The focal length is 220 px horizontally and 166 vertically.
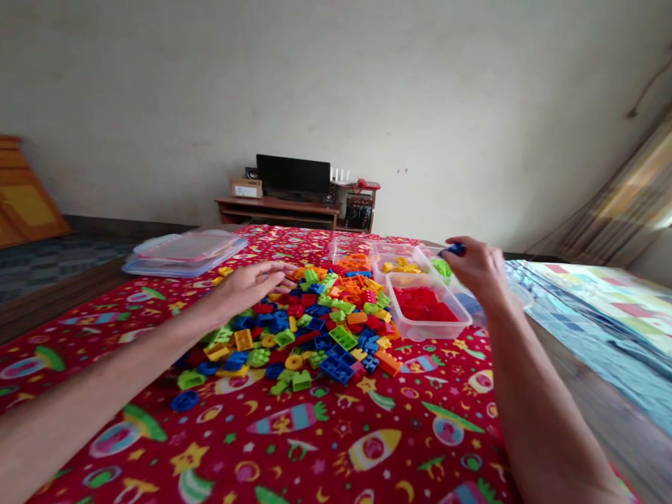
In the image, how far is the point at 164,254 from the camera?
52.1cm

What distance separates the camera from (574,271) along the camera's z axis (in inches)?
51.34

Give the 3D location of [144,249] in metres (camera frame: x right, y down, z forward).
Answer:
(-0.392, -0.006, 0.535)

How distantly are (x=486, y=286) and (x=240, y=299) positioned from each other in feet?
0.91

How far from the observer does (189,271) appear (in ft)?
1.67

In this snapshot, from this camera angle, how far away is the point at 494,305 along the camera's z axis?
0.22 m

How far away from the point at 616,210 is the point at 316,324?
279.2 centimetres

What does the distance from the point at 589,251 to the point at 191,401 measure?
3118 mm

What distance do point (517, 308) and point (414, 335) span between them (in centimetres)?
17.9

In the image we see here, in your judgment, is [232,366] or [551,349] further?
[551,349]

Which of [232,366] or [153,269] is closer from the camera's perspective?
[232,366]

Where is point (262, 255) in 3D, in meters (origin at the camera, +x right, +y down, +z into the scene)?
(-0.189, 0.015, 0.623)

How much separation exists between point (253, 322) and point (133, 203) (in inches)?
100.56

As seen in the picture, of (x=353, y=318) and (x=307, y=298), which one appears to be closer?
(x=353, y=318)

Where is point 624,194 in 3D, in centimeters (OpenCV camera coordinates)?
(231.1, -62.1, 143.4)

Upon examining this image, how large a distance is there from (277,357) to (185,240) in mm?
445

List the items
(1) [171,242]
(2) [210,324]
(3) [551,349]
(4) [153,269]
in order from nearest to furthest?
(2) [210,324], (3) [551,349], (4) [153,269], (1) [171,242]

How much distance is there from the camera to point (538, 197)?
1762 mm

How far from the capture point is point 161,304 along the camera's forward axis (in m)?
0.42

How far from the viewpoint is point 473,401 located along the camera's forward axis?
0.24 m

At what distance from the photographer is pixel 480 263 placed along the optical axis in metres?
0.25

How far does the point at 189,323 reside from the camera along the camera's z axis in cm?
22.8

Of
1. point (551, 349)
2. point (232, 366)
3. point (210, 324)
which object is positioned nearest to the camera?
point (210, 324)
